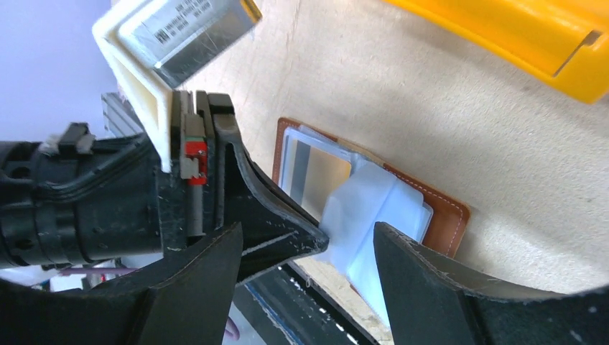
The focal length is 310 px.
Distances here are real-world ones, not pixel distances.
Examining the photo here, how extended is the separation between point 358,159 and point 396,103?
0.042m

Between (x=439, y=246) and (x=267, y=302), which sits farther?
(x=267, y=302)

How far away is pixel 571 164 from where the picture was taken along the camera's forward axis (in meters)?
0.137

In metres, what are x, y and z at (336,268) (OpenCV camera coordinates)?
(0.020, 0.069, 0.235)

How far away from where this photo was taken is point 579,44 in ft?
0.313

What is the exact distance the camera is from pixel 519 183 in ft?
0.501

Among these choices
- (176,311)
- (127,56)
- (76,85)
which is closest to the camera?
(176,311)

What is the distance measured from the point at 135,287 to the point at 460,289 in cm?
7.3

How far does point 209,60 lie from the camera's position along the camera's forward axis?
0.356 feet

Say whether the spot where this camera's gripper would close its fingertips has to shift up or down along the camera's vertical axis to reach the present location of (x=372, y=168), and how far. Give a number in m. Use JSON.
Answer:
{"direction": "up", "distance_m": 0.031}

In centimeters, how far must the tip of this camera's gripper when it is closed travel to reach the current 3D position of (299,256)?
6.4

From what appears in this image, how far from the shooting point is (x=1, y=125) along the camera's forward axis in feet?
1.583

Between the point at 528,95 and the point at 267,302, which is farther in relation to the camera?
the point at 267,302

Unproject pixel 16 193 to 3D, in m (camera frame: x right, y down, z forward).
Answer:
(-0.114, 0.006, 0.119)

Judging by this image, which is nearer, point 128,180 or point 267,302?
point 128,180

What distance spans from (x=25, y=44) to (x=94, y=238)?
511 mm

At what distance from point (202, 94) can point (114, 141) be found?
4.6cm

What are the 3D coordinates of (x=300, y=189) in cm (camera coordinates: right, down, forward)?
(-0.8, 1.0, 24.4)

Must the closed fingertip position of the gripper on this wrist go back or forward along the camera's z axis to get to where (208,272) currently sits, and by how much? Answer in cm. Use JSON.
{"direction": "back", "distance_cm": 4.9}

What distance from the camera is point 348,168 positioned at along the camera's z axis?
0.207 m

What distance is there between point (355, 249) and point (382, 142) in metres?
0.075

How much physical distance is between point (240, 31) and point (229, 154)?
52 millimetres

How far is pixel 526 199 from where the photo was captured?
152 mm

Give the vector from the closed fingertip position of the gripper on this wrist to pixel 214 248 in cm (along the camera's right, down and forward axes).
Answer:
(-3.1, -0.2, -4.2)

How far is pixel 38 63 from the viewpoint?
0.476 metres

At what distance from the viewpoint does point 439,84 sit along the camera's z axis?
0.168m

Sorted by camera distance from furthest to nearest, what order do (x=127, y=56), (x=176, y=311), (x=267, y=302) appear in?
(x=267, y=302) → (x=127, y=56) → (x=176, y=311)
